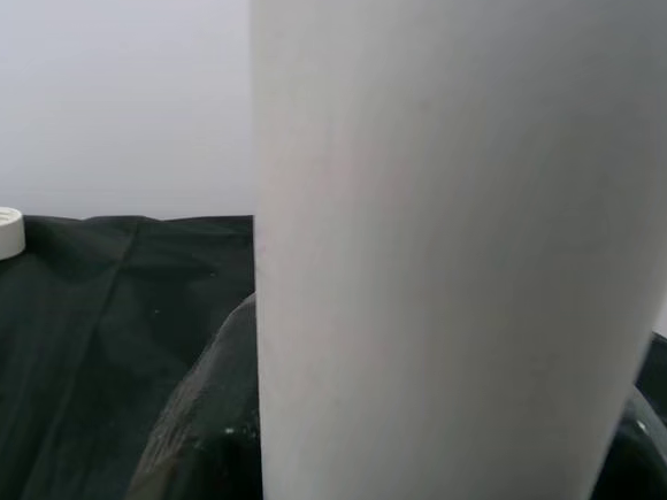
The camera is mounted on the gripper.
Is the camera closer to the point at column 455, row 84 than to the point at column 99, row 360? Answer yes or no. yes
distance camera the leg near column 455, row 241 4.7 cm
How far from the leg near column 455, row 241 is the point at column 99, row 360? 37.6 cm
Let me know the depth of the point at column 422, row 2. 4.2 cm
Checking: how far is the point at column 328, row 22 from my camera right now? 4.5 cm
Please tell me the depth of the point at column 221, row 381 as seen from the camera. 6.3 cm
